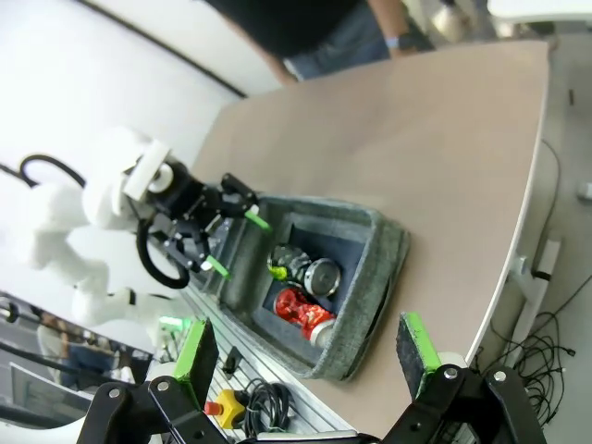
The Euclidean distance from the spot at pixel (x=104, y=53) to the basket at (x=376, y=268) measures 165 centimetres.
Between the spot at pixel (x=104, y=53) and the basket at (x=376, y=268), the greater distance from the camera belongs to the spot at pixel (x=104, y=53).
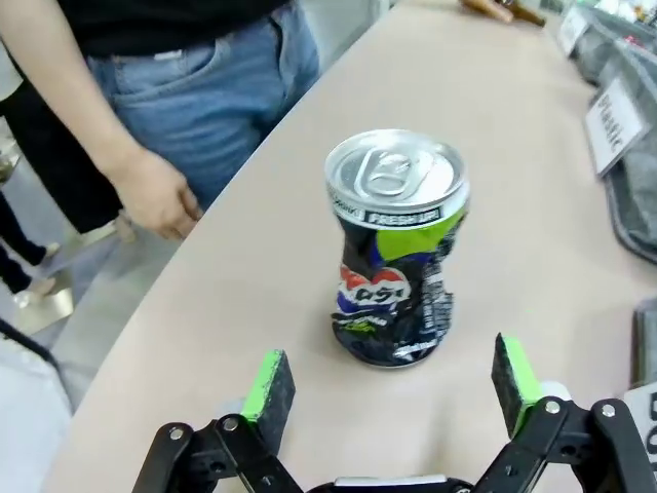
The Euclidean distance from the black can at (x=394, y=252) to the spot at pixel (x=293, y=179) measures 20 centimetres.
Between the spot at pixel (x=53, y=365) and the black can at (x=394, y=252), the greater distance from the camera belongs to the spot at pixel (x=53, y=365).
